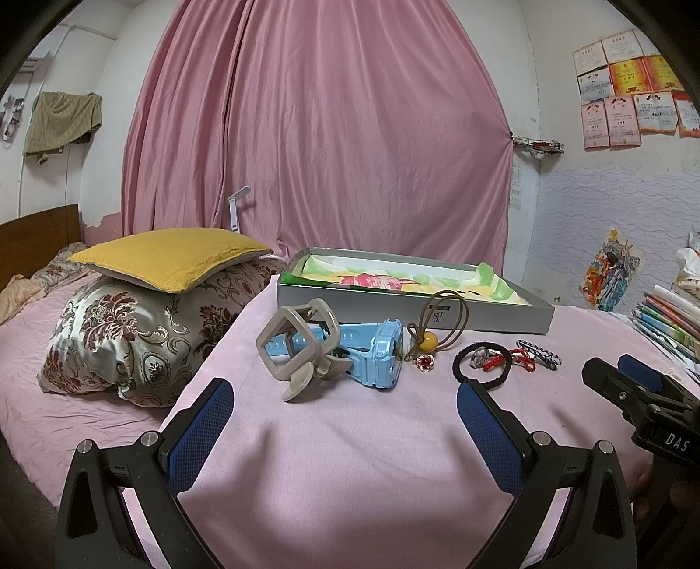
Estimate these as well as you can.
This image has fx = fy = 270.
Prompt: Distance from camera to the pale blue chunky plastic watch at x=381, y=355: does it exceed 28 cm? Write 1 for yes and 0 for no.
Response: 0

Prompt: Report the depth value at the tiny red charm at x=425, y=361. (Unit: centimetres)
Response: 20.9 cm

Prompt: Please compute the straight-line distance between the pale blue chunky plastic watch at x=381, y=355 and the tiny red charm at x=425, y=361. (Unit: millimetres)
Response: 60 mm

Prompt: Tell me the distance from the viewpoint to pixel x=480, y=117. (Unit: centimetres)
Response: 107.3 cm

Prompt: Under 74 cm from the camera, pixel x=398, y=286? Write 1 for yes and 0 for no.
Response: 1

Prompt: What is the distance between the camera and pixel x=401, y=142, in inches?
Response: 46.0 in

